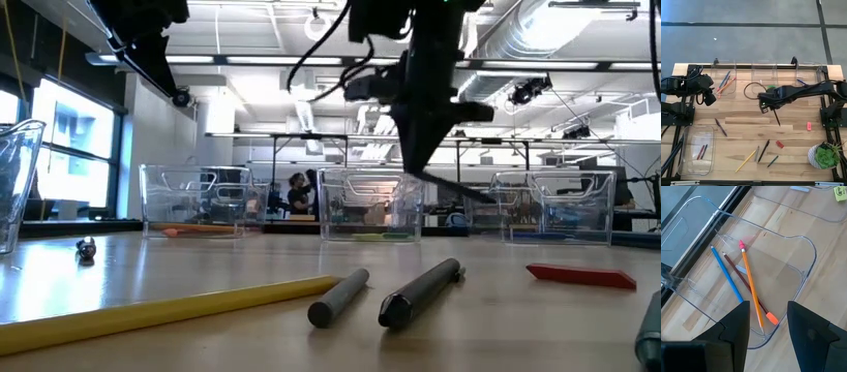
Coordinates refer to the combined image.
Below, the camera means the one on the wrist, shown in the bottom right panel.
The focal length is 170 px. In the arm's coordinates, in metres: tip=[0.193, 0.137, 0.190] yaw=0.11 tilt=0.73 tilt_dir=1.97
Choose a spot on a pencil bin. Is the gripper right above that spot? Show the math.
Pencil bin: pixel (801, 243)
Spot straight below the gripper: (791, 328)
Error right in the image: about 0.035 m
Error up in the image: about 0.168 m
Image right, in the arm's axes = (cos(yaw), sin(yaw)) = (cos(0.11), sin(0.11)) = (0.994, 0.110)
Image up, in the arm's axes = (-sin(yaw), cos(yaw)) = (-0.110, 0.994)
Move = error right * image right + error up * image up = 0.035 * (0.994, 0.110) + 0.168 * (-0.110, 0.994) = (0.016, 0.171) m
Target = tip + move = (0.193, 0.137) + (0.016, 0.171) = (0.209, 0.308) m
Distance to move = sqrt(0.016^2 + 0.171^2) = 0.172 m
Lined up (within 0.02 m)? 0.172 >= 0.02, so no
